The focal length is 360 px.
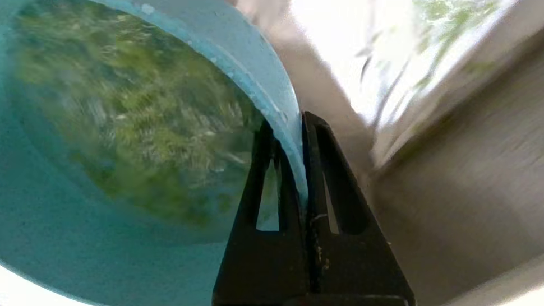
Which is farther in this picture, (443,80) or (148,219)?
(443,80)

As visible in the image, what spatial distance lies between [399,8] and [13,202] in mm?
340

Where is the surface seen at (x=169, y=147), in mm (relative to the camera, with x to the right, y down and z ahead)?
(-46, -2, 160)

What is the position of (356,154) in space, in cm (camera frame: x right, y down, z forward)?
(9.9, 0.2, 42.8)

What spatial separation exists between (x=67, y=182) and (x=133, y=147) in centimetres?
3.6

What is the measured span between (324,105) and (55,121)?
0.971 ft

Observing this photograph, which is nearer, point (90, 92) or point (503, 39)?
point (90, 92)

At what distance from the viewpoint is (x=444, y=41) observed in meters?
0.347

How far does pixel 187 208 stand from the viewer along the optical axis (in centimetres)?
17.0

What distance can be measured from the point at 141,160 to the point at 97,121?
2.6 cm

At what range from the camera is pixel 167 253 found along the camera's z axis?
0.555 ft

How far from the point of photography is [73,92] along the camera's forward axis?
147 mm

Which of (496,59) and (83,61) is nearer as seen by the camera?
(83,61)

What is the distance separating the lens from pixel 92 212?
0.545ft

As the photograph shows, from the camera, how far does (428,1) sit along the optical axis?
33.3 cm

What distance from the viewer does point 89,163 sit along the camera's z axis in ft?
0.539

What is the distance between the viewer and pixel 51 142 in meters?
0.157

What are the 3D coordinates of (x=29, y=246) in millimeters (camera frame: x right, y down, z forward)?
(-100, 39, 146)

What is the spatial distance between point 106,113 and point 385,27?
289 mm

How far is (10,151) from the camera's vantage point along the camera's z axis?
146 mm

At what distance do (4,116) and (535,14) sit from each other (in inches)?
15.92
